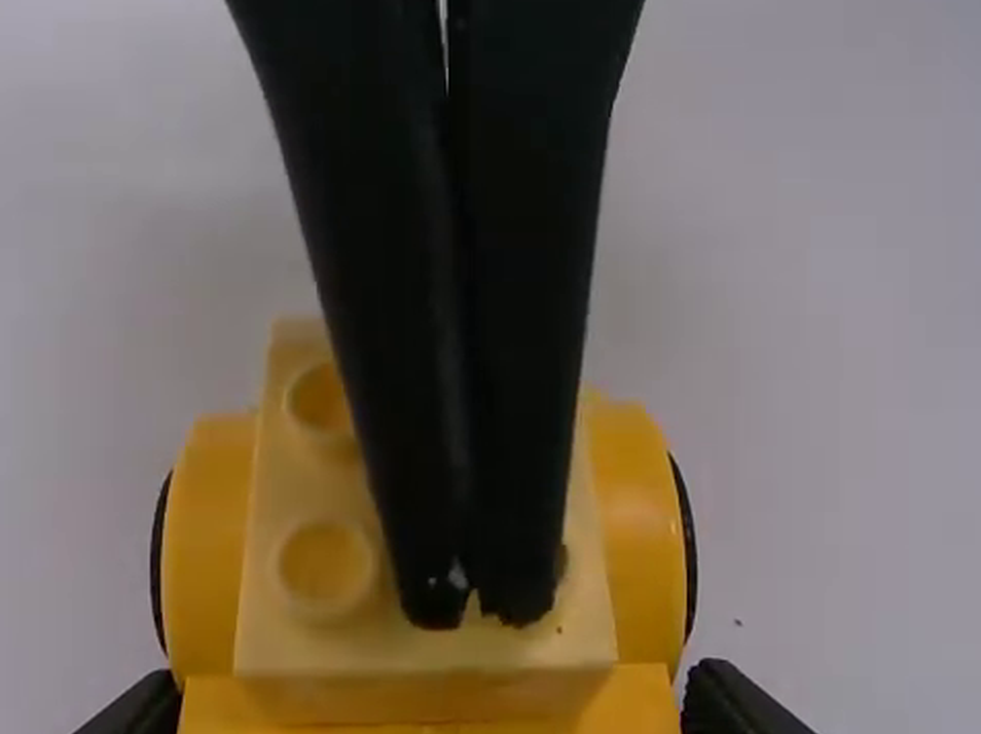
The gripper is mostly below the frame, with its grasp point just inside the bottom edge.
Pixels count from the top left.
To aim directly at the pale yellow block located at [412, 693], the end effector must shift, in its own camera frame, up.
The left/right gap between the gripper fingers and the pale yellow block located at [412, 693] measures 2 mm left.
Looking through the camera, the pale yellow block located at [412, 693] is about 70 mm away.
